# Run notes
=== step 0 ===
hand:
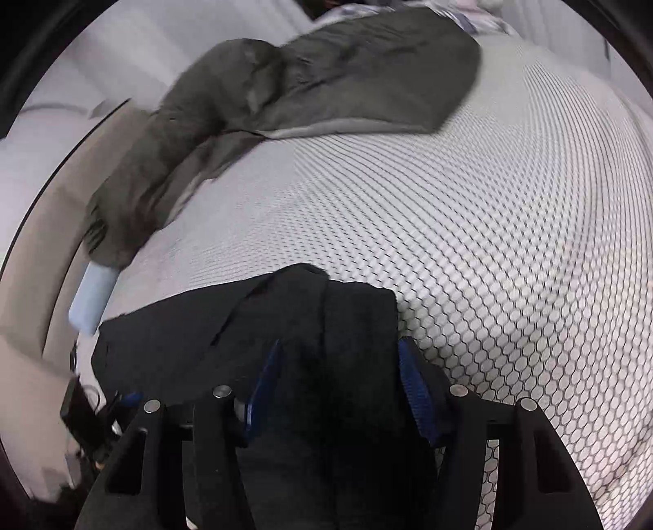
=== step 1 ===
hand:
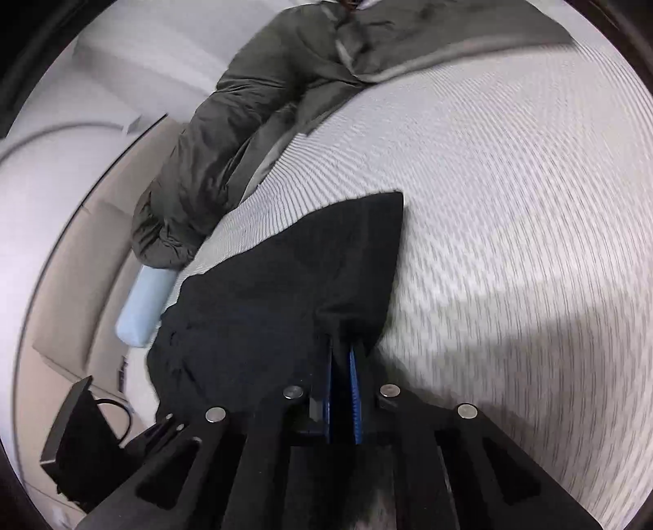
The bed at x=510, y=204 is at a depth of 12.0 cm.
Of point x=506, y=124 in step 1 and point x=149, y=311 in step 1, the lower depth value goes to point x=506, y=124 in step 1.
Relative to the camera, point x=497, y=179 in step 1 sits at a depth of 13.3 cm.
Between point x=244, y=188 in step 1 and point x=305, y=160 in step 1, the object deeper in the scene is point x=244, y=188 in step 1.
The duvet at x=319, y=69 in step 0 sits 44.0 cm from the camera.
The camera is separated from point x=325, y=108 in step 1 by 43.3 cm.
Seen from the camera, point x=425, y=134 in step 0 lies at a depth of 26.9 cm.
